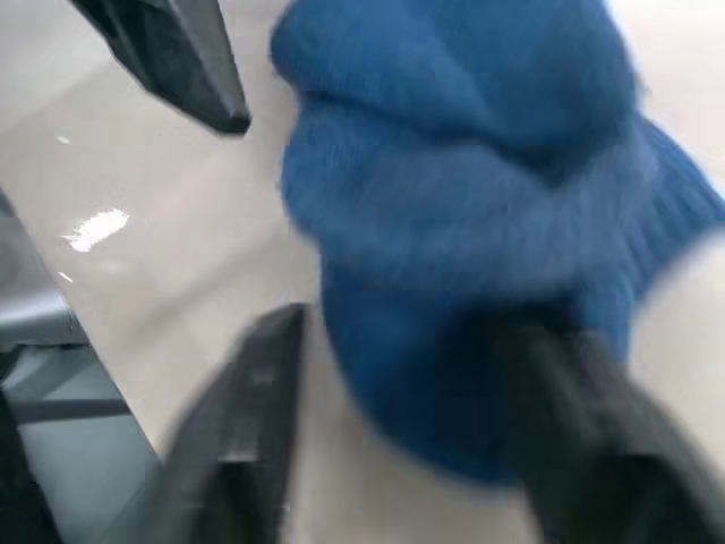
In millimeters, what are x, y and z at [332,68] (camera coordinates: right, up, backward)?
(-5, 42, -92)

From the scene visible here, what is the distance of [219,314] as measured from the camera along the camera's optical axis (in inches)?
5.00

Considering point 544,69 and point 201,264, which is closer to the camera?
point 544,69

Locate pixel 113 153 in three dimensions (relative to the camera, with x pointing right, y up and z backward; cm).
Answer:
(-8.3, 4.0, -15.3)

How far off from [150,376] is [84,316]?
30 mm

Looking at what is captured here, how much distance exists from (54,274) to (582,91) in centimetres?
15.1

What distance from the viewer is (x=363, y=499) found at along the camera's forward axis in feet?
0.283

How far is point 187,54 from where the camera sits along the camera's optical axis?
73 mm

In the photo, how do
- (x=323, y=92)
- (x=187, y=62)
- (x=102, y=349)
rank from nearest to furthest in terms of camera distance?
(x=187, y=62)
(x=323, y=92)
(x=102, y=349)

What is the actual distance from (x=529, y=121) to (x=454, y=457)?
0.067 meters

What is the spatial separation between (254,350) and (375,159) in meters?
0.044

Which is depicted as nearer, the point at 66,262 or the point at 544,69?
the point at 544,69

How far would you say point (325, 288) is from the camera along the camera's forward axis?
95 mm

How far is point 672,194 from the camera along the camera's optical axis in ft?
0.313

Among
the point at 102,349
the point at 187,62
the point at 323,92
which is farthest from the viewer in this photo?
the point at 102,349

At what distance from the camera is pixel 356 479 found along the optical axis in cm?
8.8

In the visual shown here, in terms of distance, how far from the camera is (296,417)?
77 millimetres

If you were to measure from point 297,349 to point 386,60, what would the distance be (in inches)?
2.37

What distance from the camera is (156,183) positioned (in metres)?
0.146

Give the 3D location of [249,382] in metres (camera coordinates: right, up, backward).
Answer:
(-0.017, -0.018, -0.070)

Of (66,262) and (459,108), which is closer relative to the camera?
(459,108)

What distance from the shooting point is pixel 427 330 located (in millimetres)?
83
